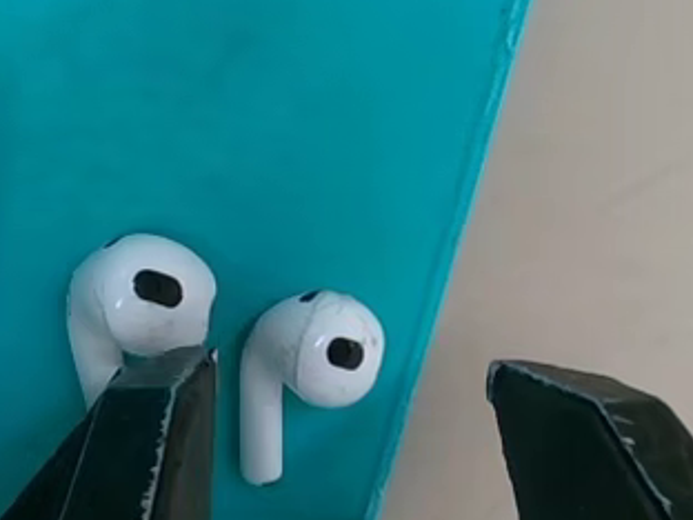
The spot at (336,345) sits 11.4 centimetres from the camera.
The spot at (267,167) appears at a camera distance of 10.9 centimetres.
The segment joining the spot at (438,321) and the spot at (396,16) has a length of 4.1 centimetres.
The camera sees the spot at (509,370) at a depth of 10.8 centimetres.
Looking through the camera, the spot at (485,63) is about 11.3 centimetres away.
The vector from the spot at (267,167) to the spot at (336,345) has a length of 2.4 centimetres.
The camera sees the spot at (216,54) at a depth of 10.4 centimetres.
The estimated depth of the spot at (438,321) from the camera is 12.3 centimetres.
